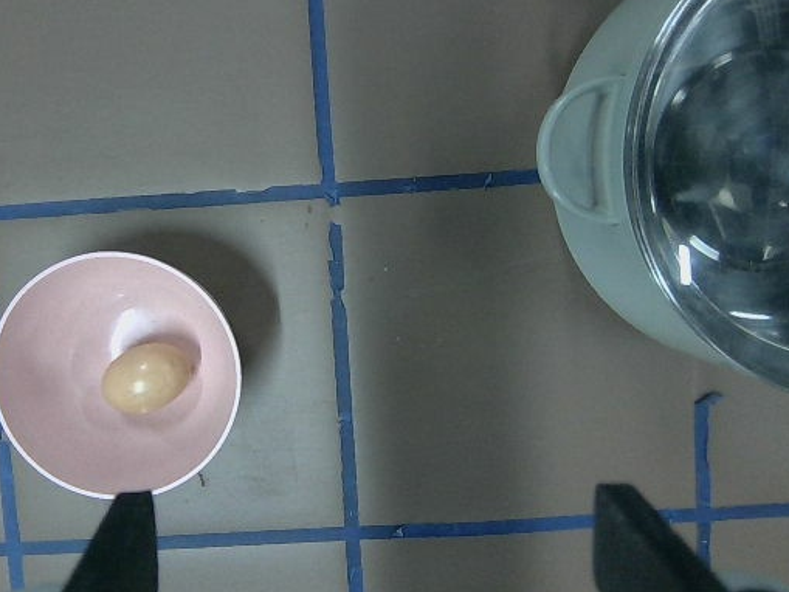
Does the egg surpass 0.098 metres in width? no
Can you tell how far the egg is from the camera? 0.453 metres
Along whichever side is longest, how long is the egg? 0.063 metres
